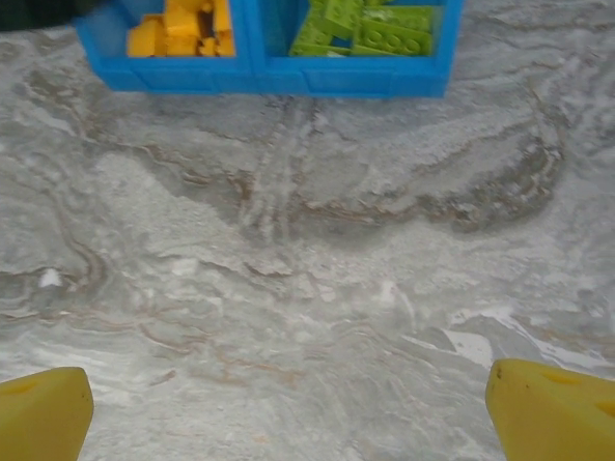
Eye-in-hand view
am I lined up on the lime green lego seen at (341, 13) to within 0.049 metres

No

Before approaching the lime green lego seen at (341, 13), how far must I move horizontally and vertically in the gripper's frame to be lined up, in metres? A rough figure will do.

0.05 metres right, then 0.09 metres up

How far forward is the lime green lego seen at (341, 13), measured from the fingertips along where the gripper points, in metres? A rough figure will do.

0.33 metres

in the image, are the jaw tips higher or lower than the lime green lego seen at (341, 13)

Lower

